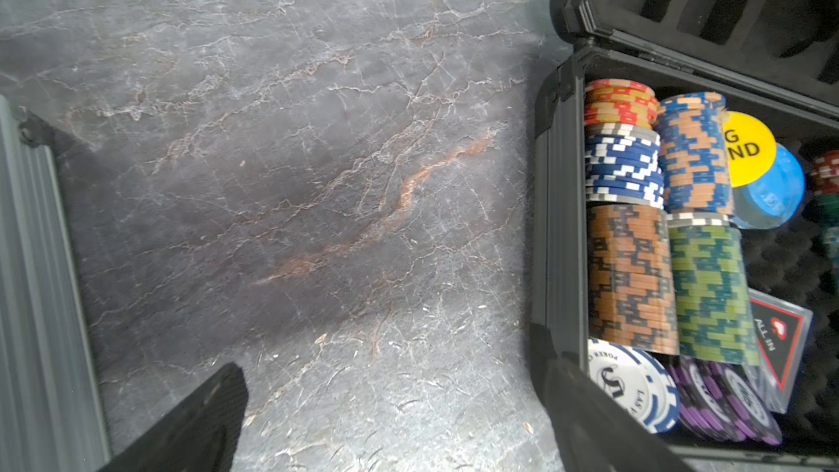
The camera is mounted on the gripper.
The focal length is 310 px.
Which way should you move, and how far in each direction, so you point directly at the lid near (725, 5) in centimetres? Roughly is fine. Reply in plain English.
Roughly 22 centimeters to the right and 11 centimeters up.
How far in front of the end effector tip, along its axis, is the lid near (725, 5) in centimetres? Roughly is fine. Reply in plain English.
Roughly 18 centimeters.
